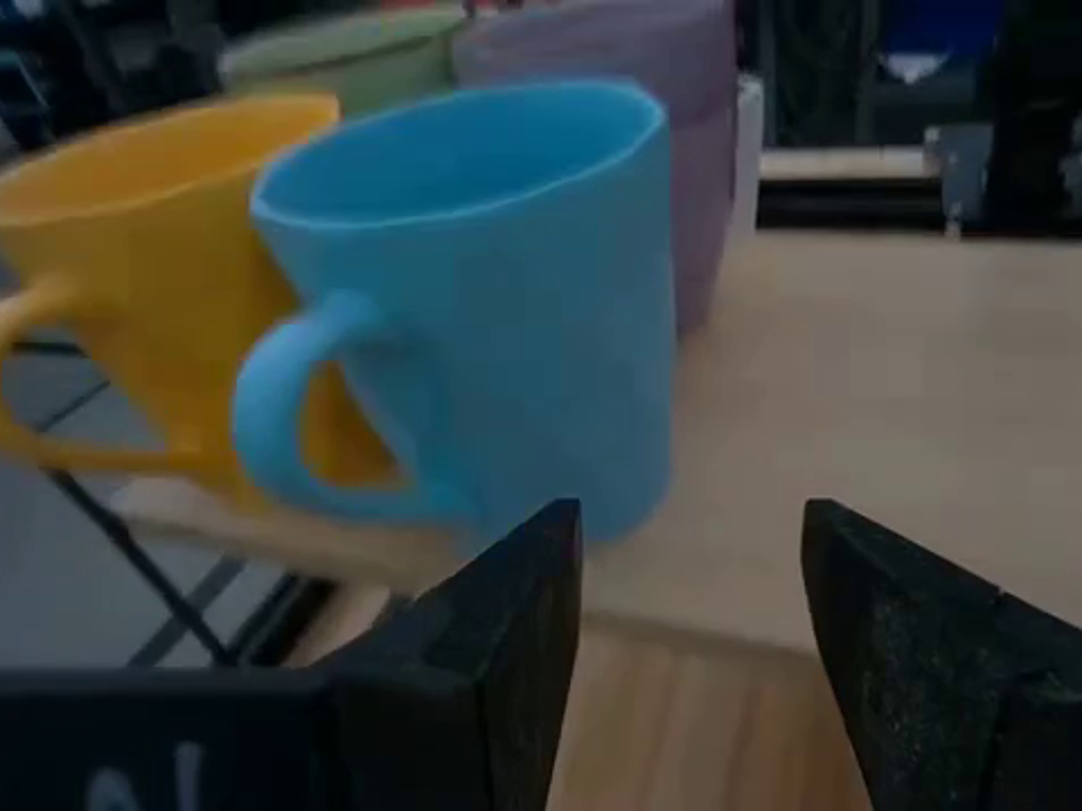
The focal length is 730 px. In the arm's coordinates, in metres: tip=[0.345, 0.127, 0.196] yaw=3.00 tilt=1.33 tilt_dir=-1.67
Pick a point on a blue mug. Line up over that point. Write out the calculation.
Blue mug: at (485, 293)
Going straight down, the gripper lands at: (734, 747)
Offset right in the image ≈ -0.033 m
Offset up in the image ≈ 0.040 m
Image right, in the arm's axes = (cos(yaw), sin(yaw)) = (cos(3.00), sin(3.00)) = (-0.990, 0.141)
Image up, in the arm's axes = (-sin(yaw), cos(yaw)) = (-0.141, -0.990)
Move = offset right × image right + offset up × image up = -0.033 × (-0.990, 0.141) + 0.040 × (-0.141, -0.990) = (0.027, -0.044) m
New position = tip + move = (0.345, 0.127) + (0.027, -0.044) = (0.372, 0.083) m
Length of the move = √(0.027² + (-0.044)²) = 0.052 m
Lined up to begin with (within 0.02 m)? 0.052 ≥ 0.02, so no
